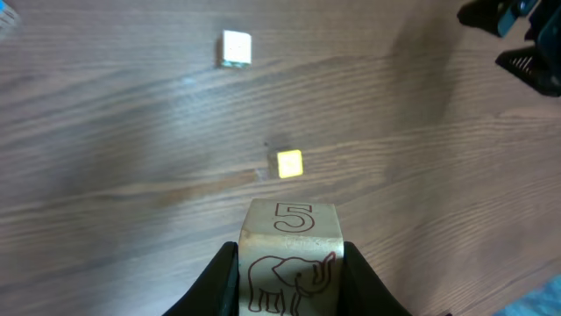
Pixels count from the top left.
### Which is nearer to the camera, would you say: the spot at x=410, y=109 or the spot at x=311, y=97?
spot at x=311, y=97

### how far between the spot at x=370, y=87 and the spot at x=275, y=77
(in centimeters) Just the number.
14.9

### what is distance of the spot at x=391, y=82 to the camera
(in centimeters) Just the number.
43.0

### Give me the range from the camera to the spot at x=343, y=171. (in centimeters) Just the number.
41.3

